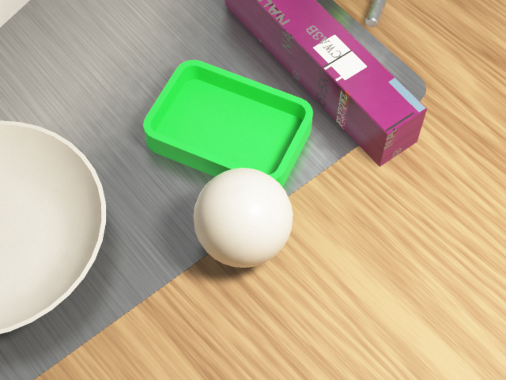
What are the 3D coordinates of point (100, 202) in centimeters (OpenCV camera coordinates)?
(-10.5, 0.8, 59.8)

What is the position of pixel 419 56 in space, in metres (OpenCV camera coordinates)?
(0.133, -0.107, 0.701)

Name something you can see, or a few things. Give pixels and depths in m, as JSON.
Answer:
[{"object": "tray", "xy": [227, 123], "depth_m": 0.663}]

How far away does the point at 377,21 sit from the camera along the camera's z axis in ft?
2.321

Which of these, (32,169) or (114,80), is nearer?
(32,169)

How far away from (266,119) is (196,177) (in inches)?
2.81

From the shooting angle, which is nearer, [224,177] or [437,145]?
[224,177]

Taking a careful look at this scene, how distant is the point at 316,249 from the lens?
2.015 feet

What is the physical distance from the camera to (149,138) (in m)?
0.641

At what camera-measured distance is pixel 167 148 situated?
63.9 cm

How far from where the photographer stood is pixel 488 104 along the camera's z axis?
2.222 feet

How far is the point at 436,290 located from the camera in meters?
0.599

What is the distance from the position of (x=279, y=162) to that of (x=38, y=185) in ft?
0.577

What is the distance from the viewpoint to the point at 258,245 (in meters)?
0.561

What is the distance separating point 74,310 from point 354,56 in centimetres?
27.0

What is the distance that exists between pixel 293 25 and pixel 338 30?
0.034 m

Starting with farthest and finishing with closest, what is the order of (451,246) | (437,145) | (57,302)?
1. (437,145)
2. (451,246)
3. (57,302)

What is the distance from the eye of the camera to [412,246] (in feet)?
2.020
